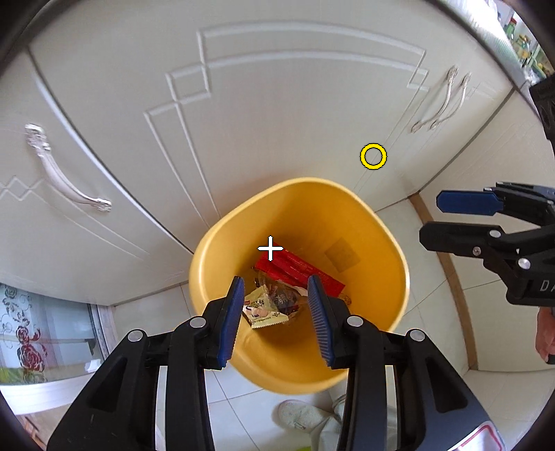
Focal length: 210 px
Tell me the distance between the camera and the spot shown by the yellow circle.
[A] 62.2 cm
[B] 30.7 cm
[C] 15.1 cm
B
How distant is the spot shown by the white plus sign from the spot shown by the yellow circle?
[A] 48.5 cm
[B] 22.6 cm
B
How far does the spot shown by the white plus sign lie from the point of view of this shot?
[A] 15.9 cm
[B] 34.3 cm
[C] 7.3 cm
B
